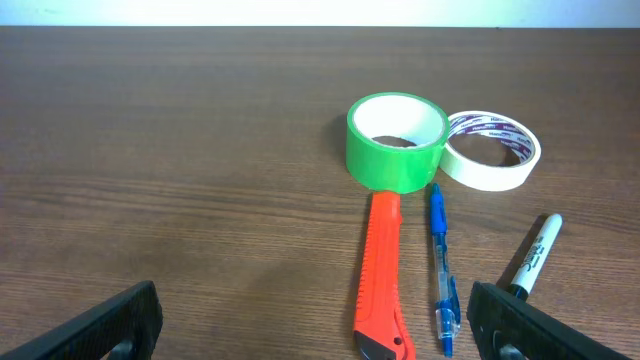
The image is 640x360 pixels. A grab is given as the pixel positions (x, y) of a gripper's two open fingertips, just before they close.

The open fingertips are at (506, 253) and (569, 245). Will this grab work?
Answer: No

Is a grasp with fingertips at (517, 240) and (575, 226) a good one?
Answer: No

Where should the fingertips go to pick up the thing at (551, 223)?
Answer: [[513, 241], [559, 267]]

